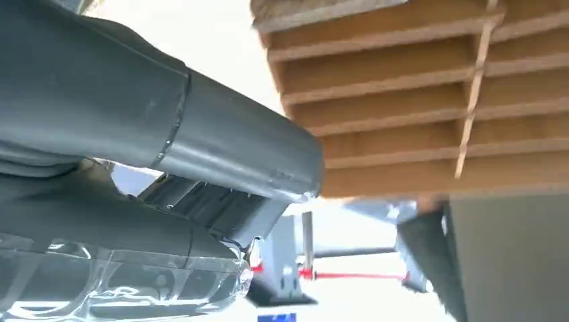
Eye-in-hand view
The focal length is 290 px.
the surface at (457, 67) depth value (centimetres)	13.9
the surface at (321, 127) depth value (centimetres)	17.1
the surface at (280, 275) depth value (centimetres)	147.5
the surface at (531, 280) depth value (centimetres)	25.8
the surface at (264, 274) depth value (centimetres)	149.4
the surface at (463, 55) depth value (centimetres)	14.0
